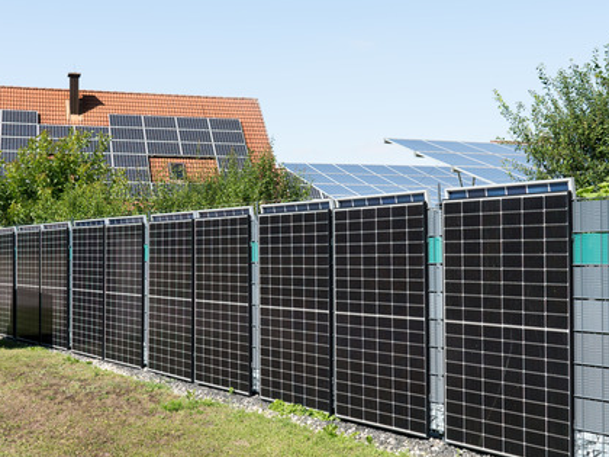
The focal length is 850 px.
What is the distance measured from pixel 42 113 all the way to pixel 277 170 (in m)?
23.0

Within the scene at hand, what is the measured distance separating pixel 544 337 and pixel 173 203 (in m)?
15.7

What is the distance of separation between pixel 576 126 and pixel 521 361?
11.4 meters

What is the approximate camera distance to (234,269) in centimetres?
1178

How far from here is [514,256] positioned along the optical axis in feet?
24.5

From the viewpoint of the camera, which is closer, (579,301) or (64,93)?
(579,301)

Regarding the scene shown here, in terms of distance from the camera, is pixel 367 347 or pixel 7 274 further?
pixel 7 274

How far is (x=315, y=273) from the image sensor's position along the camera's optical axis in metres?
10.1

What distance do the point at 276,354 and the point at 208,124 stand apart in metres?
34.0

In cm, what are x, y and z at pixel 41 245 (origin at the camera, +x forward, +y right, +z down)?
(1872, -560, 38)

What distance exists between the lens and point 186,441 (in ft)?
30.0

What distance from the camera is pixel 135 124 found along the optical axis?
42.6 meters

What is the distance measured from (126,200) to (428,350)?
629 inches

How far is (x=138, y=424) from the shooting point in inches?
401

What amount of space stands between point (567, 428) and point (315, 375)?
3.75 m

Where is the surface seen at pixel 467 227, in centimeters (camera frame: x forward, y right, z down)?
(800, 156, -1)

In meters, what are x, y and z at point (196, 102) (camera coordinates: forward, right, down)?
(50.32, -6.23, -7.33)

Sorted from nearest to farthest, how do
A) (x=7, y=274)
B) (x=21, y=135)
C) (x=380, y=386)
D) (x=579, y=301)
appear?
(x=579, y=301) < (x=380, y=386) < (x=7, y=274) < (x=21, y=135)

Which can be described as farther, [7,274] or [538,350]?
[7,274]

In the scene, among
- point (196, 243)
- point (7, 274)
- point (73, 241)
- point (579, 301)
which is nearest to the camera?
point (579, 301)

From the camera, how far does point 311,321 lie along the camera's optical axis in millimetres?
10171

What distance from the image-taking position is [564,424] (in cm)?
701

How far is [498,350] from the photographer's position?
764cm
